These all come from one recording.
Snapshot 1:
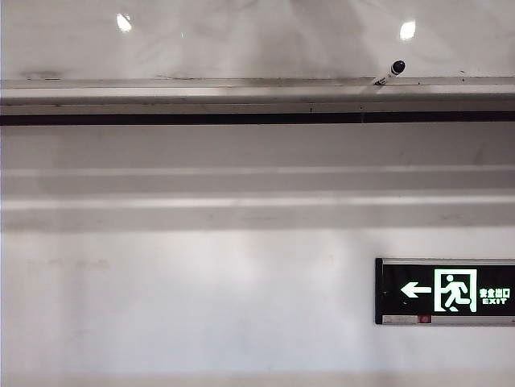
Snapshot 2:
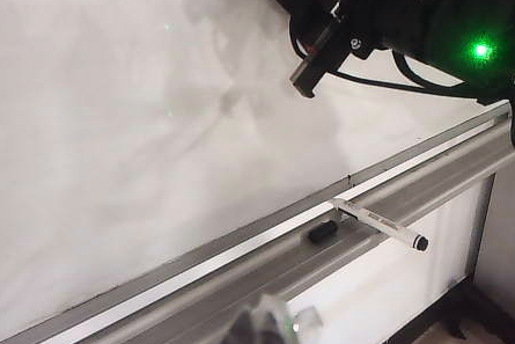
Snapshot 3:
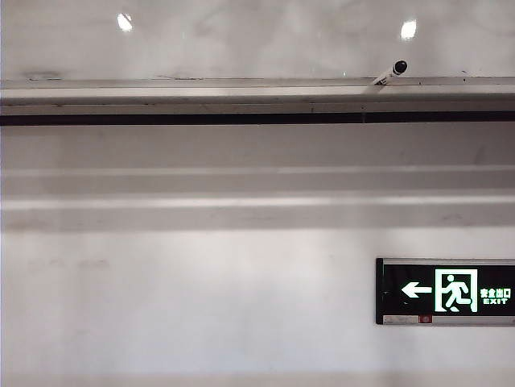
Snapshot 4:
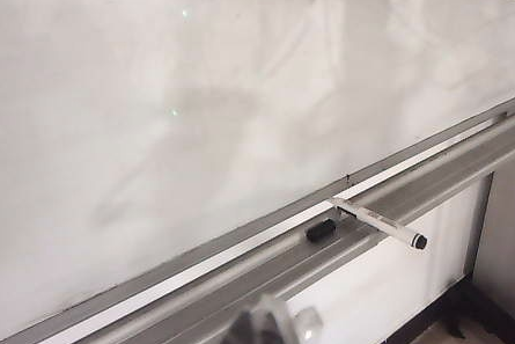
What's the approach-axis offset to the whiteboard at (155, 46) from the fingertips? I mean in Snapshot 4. The whiteboard at (155, 46): 11.7 inches.
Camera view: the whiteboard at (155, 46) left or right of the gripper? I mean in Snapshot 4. My answer: left.
